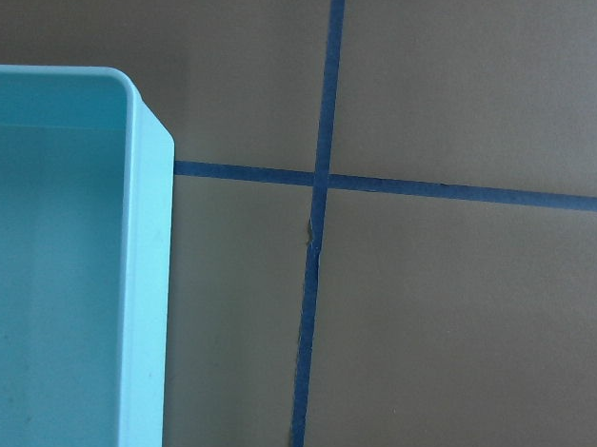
Measured from the camera, the point at x=514, y=45 is 31.6 cm away.
The distance from the camera to the point at x=328, y=418 comes out to 31.8 cm.
From the viewpoint of this photo, the point at x=377, y=283 is 31.7 cm away.
The z-distance from the camera to the point at x=20, y=351 is 31.6 cm.
The camera sees the point at x=30, y=167 at a depth of 31.5 cm.
The Euclidean distance from the point at x=341, y=188 to the point at x=502, y=342 measures 16.1 cm.
